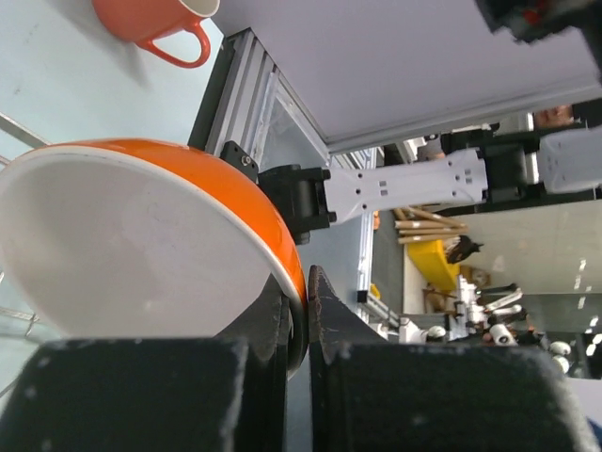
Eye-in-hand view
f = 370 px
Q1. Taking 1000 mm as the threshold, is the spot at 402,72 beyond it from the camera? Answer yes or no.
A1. no

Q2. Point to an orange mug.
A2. 155,23

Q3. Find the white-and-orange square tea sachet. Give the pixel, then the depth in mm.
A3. not in frame

